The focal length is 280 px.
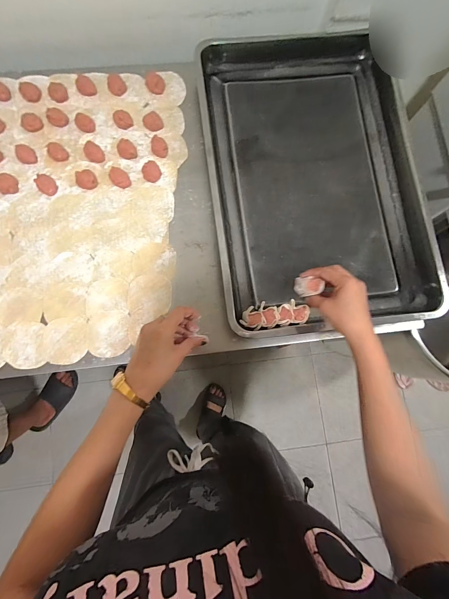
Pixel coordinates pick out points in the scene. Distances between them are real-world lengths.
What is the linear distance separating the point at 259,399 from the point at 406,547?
100.3 centimetres

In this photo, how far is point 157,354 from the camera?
0.346m

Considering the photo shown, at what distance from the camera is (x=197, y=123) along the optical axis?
0.578 m

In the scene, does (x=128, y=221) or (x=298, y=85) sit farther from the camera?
(x=298, y=85)

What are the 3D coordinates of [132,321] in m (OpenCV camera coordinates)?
(-0.166, 0.040, 0.495)

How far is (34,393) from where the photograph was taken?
110.2 centimetres

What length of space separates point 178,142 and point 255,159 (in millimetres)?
155

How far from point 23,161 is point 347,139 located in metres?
0.638

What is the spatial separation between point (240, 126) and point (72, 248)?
1.351 ft

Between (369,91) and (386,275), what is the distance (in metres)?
0.386

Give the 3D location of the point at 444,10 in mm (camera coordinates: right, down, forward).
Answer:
(413, -542, 581)

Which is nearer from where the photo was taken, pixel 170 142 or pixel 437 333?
pixel 170 142

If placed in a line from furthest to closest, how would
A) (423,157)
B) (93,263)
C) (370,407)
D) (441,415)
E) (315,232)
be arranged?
(441,415) → (423,157) → (315,232) → (93,263) → (370,407)

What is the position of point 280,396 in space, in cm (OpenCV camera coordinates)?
(25.1, 44.3, 127.4)

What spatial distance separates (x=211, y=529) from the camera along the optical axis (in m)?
0.197

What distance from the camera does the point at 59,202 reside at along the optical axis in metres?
0.521

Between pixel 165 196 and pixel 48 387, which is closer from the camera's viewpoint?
pixel 165 196

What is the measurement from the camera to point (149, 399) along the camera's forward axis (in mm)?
336

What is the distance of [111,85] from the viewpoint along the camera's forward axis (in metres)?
0.575

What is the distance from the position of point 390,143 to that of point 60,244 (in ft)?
2.191

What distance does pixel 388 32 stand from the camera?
2.044 feet

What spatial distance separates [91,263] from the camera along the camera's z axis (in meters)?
0.506

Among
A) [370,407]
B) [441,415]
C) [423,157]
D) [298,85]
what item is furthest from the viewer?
[441,415]
